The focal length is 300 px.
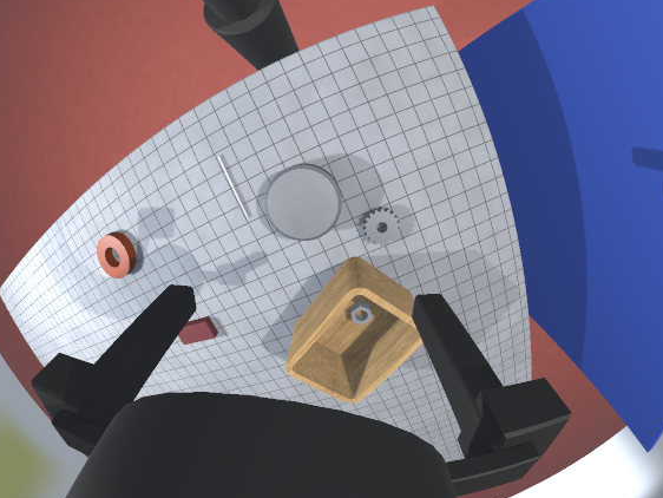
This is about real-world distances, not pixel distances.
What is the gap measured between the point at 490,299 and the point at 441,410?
238 mm

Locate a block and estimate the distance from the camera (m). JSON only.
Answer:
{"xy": [198, 331], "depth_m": 0.402}

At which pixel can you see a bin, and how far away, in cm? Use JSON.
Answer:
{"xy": [349, 342], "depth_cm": 41.6}

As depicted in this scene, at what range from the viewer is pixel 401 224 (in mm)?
360

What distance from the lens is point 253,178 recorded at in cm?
34.4

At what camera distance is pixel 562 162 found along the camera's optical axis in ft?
1.634

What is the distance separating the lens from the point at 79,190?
1.278 meters

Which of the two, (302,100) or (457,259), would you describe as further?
(457,259)

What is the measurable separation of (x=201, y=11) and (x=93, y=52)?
2.279ft

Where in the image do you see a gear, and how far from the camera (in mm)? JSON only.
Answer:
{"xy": [383, 233], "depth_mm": 350}

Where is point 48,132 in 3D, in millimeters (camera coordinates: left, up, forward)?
(1726, 687, 1152)

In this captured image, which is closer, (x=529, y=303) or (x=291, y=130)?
(x=291, y=130)

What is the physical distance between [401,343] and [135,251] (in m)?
0.389

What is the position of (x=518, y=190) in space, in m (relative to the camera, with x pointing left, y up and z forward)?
(-0.549, 0.167, 0.753)

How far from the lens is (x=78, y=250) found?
381mm

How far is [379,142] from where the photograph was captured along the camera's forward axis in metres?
0.328

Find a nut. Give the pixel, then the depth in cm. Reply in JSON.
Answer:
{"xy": [359, 308], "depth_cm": 38.1}

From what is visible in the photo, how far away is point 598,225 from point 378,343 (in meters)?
0.520

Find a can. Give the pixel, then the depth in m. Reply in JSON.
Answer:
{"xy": [303, 202], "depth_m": 0.318}

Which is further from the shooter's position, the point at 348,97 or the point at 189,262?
the point at 189,262

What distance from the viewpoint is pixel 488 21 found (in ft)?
3.231

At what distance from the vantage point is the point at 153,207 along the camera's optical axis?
1.169ft
